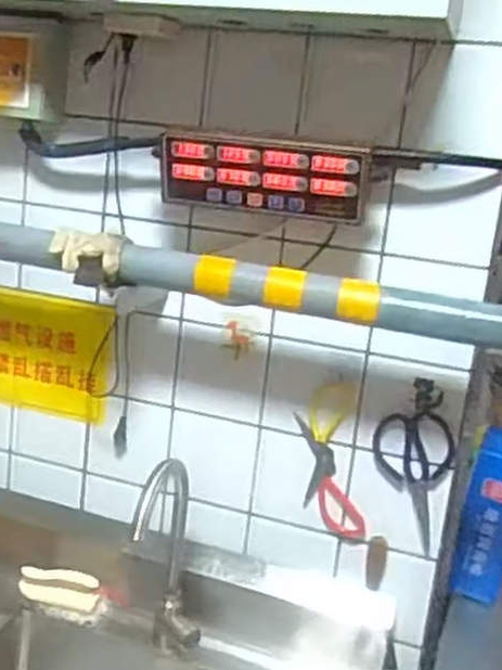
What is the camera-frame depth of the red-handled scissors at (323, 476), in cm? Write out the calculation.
Edge pixels: (331, 381), (345, 542)
True size parallel to the image plane ≈ 24.4 cm
Size in pixels = sqrt((345 - 331)^2 + (542 - 381)^2) = 162 px
Focal length ≈ 850 px
Distance = focal length * true size / size in pixels = 850 * 24.4 / 162 = 128.0 cm
